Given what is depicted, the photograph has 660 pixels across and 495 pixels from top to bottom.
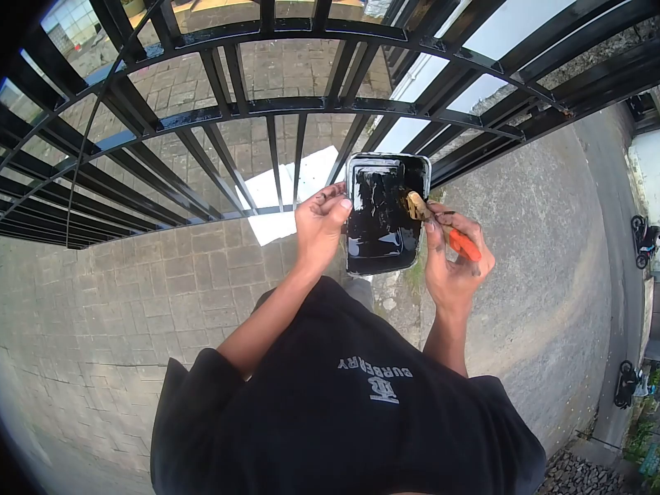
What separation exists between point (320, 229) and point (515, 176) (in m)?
2.53

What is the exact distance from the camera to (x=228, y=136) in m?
1.42

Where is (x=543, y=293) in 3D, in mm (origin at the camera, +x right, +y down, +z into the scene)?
(2248, 481, 1946)

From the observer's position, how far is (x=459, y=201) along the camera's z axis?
1.72m

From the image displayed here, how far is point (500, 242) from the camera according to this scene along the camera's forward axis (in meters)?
1.82

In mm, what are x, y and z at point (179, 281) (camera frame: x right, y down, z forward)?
(-927, 202, 1346)

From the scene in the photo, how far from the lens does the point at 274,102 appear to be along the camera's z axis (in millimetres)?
430

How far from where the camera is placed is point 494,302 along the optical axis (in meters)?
1.75

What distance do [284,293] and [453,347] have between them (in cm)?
24.3

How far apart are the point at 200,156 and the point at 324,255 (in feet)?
1.51

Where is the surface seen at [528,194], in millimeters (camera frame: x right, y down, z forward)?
(2012, -562, 1971)

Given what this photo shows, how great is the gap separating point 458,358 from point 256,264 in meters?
1.28

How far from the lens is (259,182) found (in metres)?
1.41

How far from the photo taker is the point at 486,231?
1.79 meters

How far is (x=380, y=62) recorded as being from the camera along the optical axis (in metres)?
1.63

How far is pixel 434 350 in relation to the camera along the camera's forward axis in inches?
12.90

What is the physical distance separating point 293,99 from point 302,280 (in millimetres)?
355
